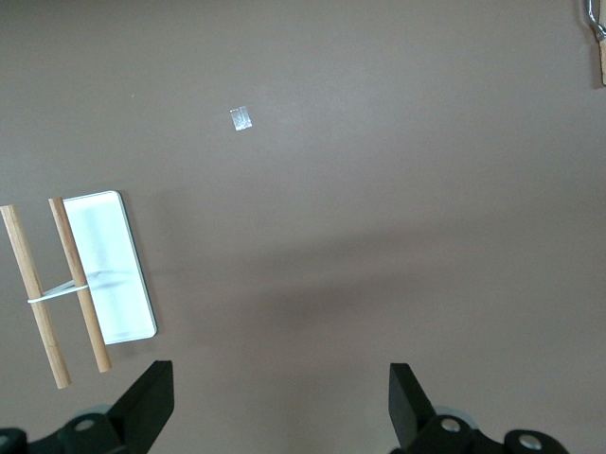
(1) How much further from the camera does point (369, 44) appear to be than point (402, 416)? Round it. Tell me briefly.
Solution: Roughly 0.39 metres farther from the camera.
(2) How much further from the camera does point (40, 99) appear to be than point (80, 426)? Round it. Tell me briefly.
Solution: Roughly 0.44 metres farther from the camera.
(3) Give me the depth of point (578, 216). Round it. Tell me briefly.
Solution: That's 0.55 metres.
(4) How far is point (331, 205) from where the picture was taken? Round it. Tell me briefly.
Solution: I'd estimate 0.56 metres.
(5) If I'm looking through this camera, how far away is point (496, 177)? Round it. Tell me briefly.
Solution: Maybe 0.54 metres.
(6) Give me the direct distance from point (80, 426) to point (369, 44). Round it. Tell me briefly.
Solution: Somewhere around 0.55 metres.
